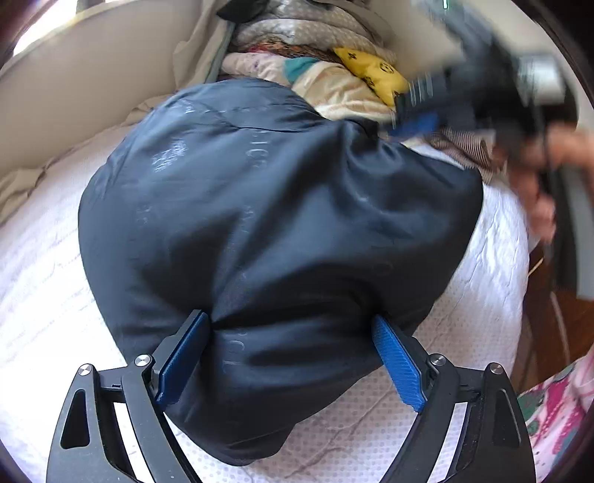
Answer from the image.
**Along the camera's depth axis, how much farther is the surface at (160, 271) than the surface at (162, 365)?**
49 millimeters

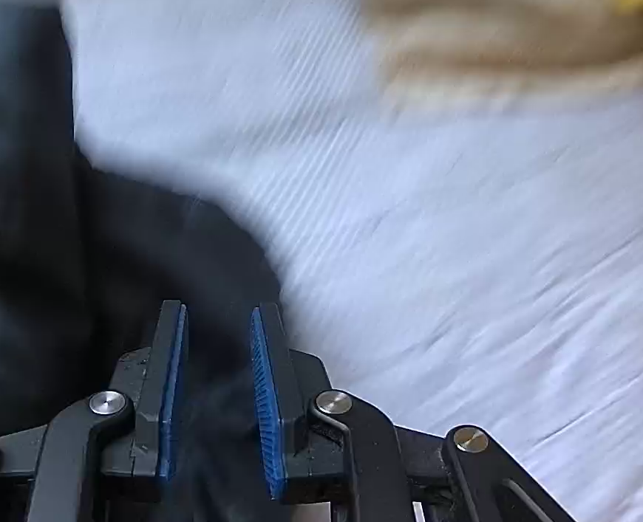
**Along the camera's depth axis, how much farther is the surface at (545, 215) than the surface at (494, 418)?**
47 millimeters

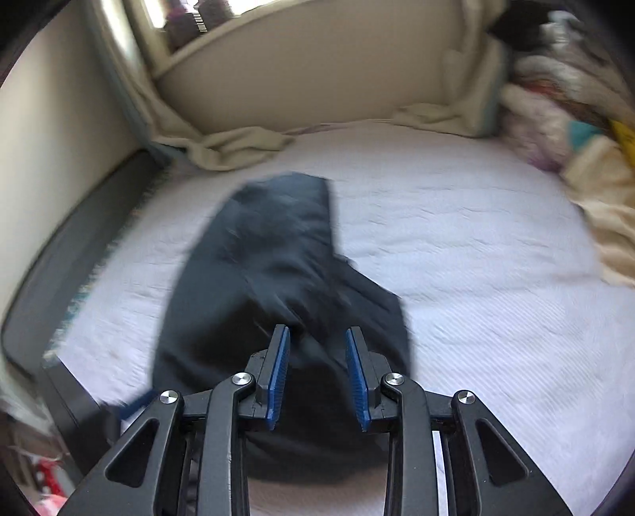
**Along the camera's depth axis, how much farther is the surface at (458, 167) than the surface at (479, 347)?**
175 millimeters

